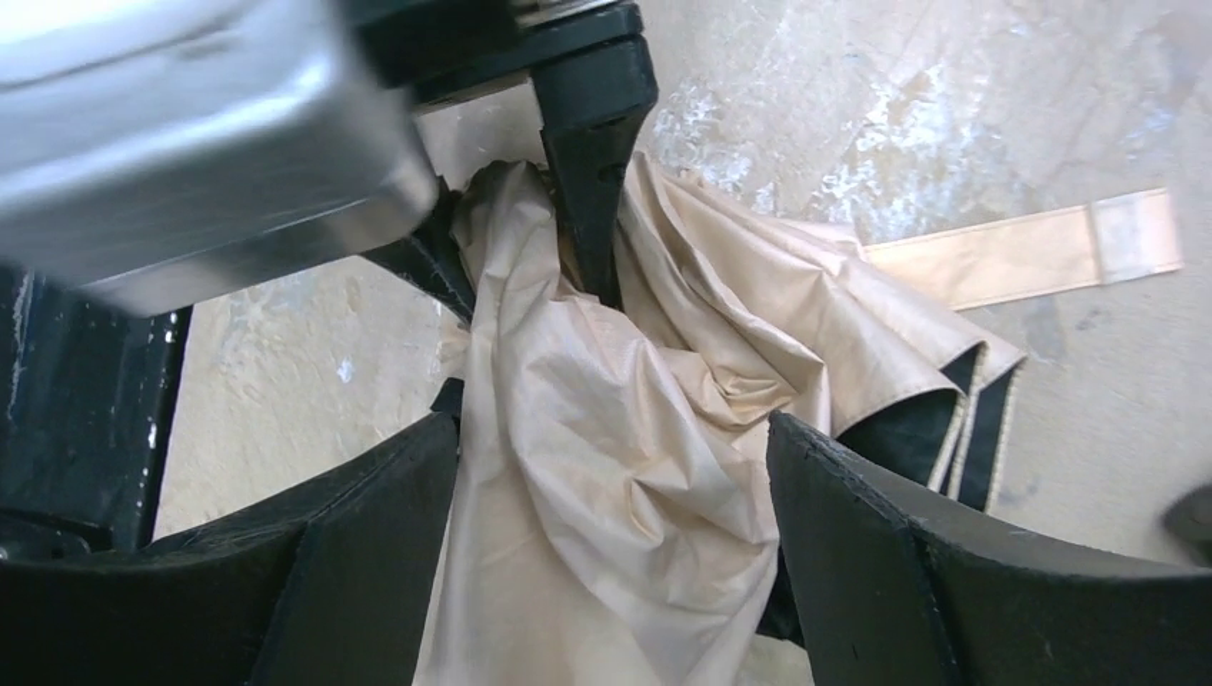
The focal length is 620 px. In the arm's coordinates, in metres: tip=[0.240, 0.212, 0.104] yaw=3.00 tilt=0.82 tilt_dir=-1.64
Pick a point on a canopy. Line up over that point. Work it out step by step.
Canopy: at (613, 472)
Spot straight below the gripper: (611, 459)
Gap right in the picture ≈ 0.000 m
Gap up in the picture ≈ -0.003 m
Picture right, in the arm's axes = (cos(yaw), sin(yaw)) = (cos(3.00), sin(3.00)) = (-0.990, 0.141)
Picture up, in the arm's axes = (-sin(yaw), cos(yaw)) = (-0.141, -0.990)
Move = gap right × picture right + gap up × picture up = 0.000 × (-0.990, 0.141) + (-0.003) × (-0.141, -0.990) = (0.000, 0.003) m
New position = tip + move = (0.240, 0.212) + (0.000, 0.003) = (0.240, 0.215) m
Length of the move = √(0.000² + 0.003²) = 0.003 m
Lined up before the move (within 0.02 m)? 0.003 < 0.02, so yes
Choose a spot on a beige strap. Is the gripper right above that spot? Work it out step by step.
Beige strap: at (1029, 249)
Spot straight below the gripper: (611, 459)
Gap right in the picture ≈ 0.145 m
Gap up in the picture ≈ 0.064 m
Picture right, in the arm's axes = (cos(yaw), sin(yaw)) = (cos(3.00), sin(3.00)) = (-0.990, 0.141)
Picture up, in the arm's axes = (-sin(yaw), cos(yaw)) = (-0.141, -0.990)
Move = gap right × picture right + gap up × picture up = 0.145 × (-0.990, 0.141) + 0.064 × (-0.141, -0.990) = (-0.153, -0.043) m
New position = tip + move = (0.240, 0.212) + (-0.153, -0.043) = (0.087, 0.169) m
Length of the move = √((-0.153)² + (-0.043)²) = 0.159 m
Lined up (within 0.02 m)? 0.159 ≥ 0.02, so no
